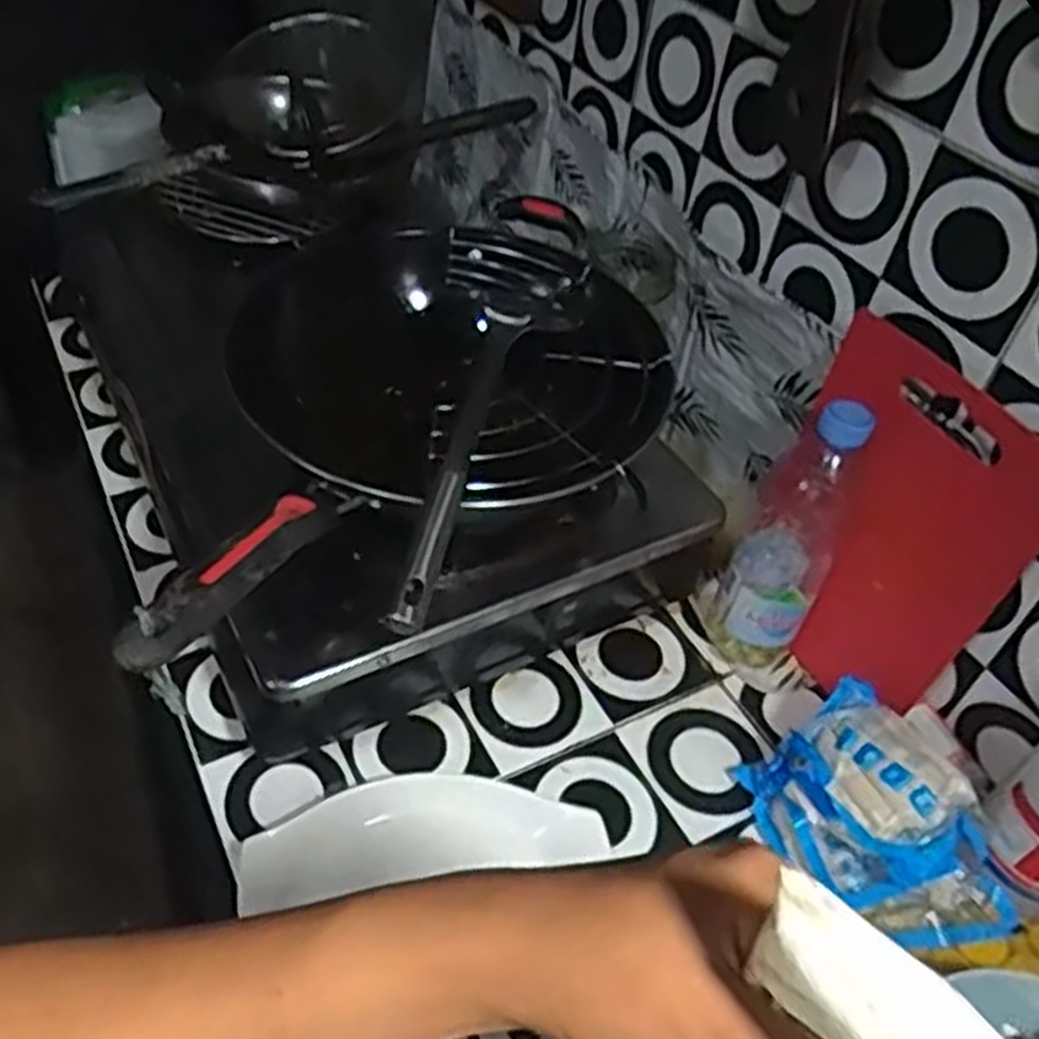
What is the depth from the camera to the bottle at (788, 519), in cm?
71.6
